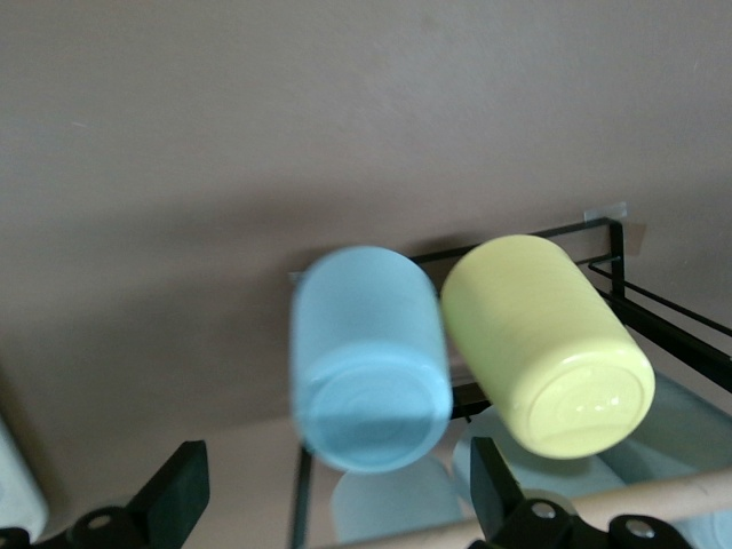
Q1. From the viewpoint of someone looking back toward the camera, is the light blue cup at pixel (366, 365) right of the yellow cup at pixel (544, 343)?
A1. yes

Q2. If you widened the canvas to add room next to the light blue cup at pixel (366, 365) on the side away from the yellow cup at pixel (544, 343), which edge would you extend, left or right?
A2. left

